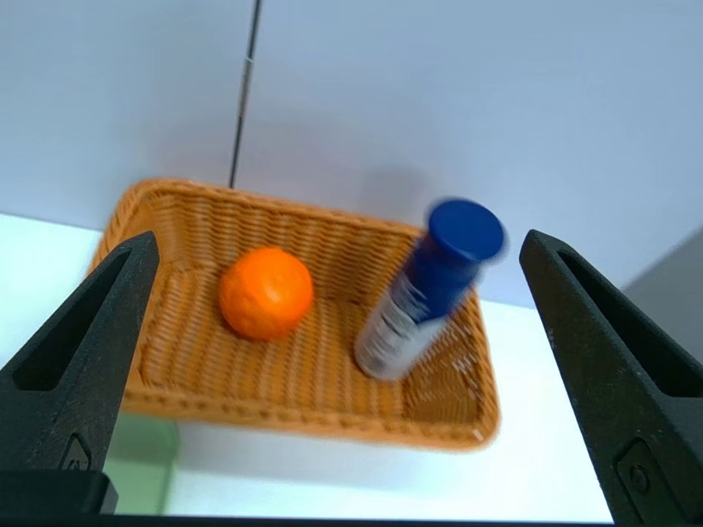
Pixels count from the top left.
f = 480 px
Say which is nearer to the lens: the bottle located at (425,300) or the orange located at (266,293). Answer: the bottle
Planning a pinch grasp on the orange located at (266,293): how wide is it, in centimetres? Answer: ~7.7 cm
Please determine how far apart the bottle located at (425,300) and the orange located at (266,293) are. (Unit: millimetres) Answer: ~117 mm
